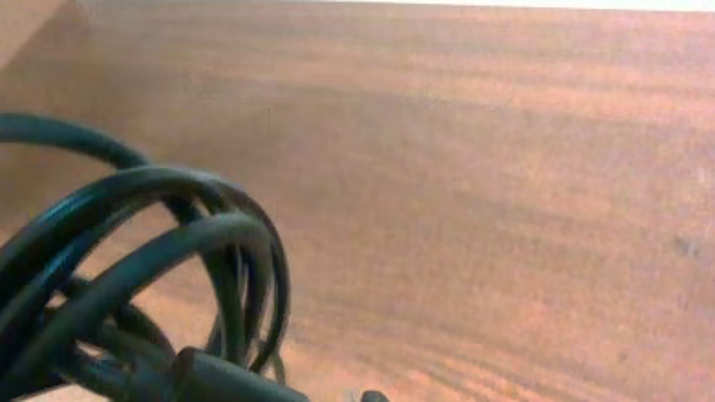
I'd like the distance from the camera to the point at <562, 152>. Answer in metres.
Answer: 0.522 metres
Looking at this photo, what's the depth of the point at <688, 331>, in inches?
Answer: 16.3 inches
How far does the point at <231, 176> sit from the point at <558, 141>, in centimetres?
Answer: 30.2 centimetres
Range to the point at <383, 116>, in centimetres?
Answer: 59.4 centimetres
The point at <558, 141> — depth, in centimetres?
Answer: 52.8 centimetres
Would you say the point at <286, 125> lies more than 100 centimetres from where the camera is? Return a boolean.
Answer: false
